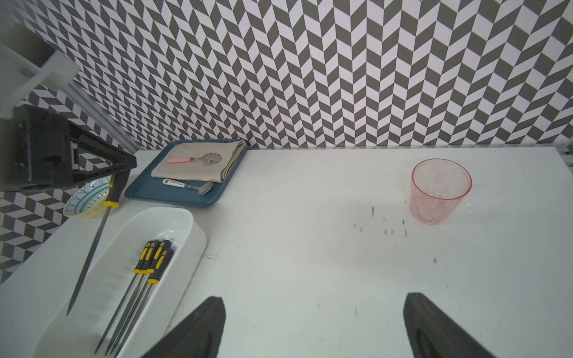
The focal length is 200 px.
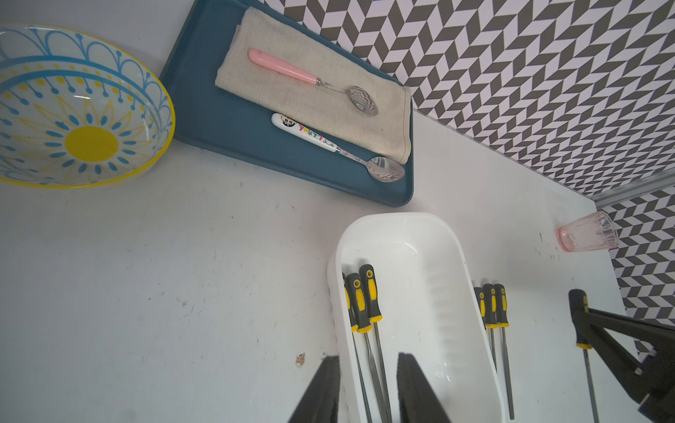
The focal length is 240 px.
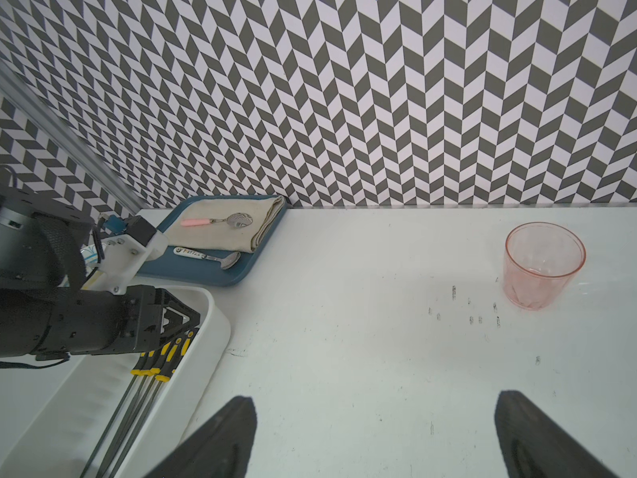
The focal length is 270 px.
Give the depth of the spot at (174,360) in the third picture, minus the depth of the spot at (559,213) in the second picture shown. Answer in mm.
-231 millimetres

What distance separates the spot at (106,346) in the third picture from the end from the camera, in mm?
316 millimetres

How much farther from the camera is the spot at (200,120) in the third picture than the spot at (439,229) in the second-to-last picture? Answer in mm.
236 millimetres

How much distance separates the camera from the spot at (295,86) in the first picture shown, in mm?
429 millimetres

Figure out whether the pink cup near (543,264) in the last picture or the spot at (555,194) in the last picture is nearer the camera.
the pink cup near (543,264) in the last picture

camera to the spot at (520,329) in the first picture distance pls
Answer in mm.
235 millimetres

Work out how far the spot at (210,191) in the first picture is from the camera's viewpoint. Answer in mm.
476 millimetres

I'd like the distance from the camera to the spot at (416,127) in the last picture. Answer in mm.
397 millimetres

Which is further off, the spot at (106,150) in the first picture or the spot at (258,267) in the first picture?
the spot at (258,267) in the first picture

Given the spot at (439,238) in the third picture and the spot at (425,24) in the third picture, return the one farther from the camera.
the spot at (439,238) in the third picture

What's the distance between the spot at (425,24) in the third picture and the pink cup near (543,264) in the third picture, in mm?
304 millimetres

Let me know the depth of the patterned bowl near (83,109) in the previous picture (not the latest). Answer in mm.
222 millimetres

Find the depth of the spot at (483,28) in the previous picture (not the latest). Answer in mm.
343 millimetres

